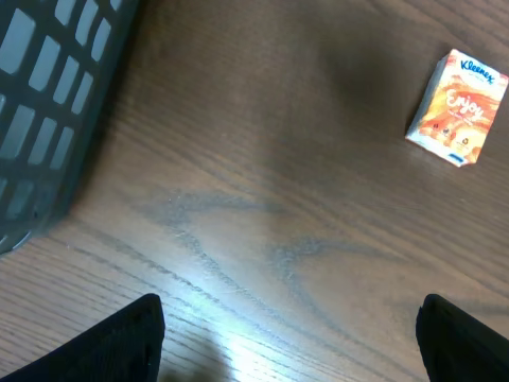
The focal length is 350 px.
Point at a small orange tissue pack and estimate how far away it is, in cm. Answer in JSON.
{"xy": [452, 122], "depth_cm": 24.8}
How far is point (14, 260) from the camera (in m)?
0.249
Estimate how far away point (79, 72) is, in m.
0.200
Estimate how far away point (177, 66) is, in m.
0.269
